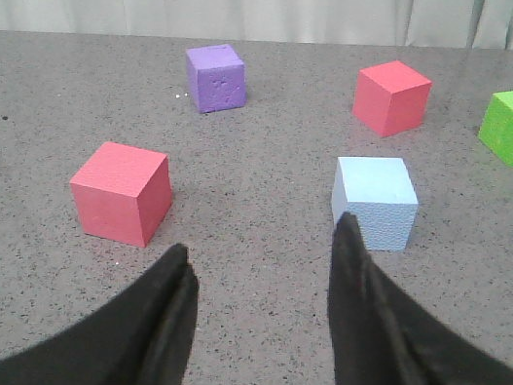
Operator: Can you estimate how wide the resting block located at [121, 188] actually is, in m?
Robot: 0.094 metres
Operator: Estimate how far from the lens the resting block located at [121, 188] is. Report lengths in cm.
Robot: 39.1 centimetres
